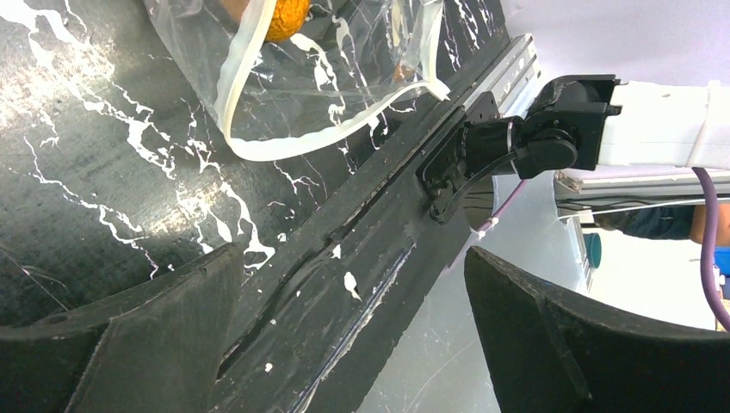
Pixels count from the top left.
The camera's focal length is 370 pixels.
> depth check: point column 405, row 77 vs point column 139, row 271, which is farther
point column 405, row 77
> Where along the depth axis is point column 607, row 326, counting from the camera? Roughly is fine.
around 7 cm
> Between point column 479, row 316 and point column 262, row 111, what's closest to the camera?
point column 479, row 316
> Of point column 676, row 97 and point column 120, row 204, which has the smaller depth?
point column 120, row 204
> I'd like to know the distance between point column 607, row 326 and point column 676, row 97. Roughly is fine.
around 32 cm
